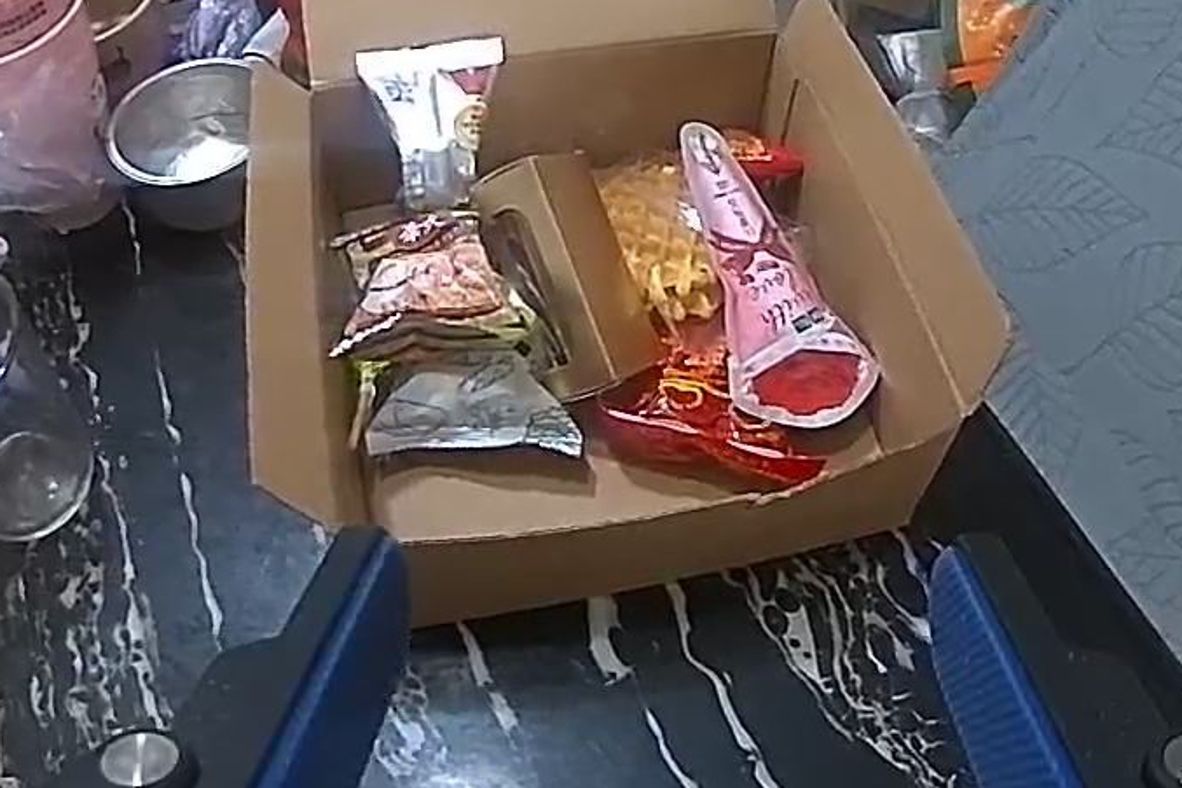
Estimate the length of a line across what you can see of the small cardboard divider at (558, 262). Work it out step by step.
Real span ≈ 9.9 cm
Edge pixels: (519, 160), (607, 388)
Span in pixels = √((607 − 519)² + (388 − 160)²) = 244 px
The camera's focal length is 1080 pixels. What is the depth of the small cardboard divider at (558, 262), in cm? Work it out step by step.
Depth = focal length × real span ÷ span in pixels = 1080 × 9.9 ÷ 244 = 43.8 cm
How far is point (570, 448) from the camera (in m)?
0.436
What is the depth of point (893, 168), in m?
0.433
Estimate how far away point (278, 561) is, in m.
0.421
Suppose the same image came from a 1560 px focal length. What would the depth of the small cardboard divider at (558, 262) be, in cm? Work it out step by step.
Depth = focal length × real span ÷ span in pixels = 1560 × 9.9 ÷ 244 = 63.3 cm
